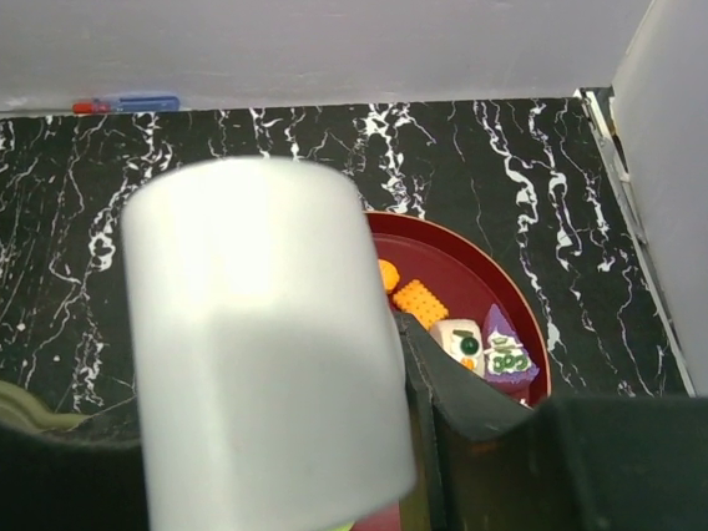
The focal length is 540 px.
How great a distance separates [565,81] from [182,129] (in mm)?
455

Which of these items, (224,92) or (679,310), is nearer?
(679,310)

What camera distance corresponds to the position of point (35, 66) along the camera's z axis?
583mm

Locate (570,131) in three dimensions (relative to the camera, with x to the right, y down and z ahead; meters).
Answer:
(0.252, -0.156, 0.622)

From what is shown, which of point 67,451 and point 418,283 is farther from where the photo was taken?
point 418,283

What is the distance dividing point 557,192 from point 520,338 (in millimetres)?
184

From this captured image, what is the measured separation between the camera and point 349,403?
8.6 cm

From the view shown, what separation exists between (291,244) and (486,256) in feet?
1.44

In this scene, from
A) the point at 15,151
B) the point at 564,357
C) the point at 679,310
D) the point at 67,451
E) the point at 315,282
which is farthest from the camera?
the point at 15,151

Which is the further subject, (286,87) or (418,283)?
(286,87)

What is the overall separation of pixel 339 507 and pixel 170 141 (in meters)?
0.58

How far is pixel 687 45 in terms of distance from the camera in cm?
50.7

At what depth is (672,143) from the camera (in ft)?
1.77

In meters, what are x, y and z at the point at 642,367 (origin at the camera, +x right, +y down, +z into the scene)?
(0.265, 0.093, 0.491)

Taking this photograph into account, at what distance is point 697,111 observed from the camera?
1.637ft

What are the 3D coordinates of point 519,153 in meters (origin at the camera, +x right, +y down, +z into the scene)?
(0.186, -0.126, 0.604)

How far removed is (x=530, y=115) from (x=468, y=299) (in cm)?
26.0

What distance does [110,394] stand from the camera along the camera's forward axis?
1.528ft

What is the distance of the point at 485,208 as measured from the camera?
0.57 meters

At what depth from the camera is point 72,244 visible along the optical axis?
0.53 metres

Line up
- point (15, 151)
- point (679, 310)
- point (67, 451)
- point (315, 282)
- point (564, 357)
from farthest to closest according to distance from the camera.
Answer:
point (15, 151)
point (679, 310)
point (564, 357)
point (315, 282)
point (67, 451)

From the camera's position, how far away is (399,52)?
1.947 feet

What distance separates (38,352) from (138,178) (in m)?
0.20
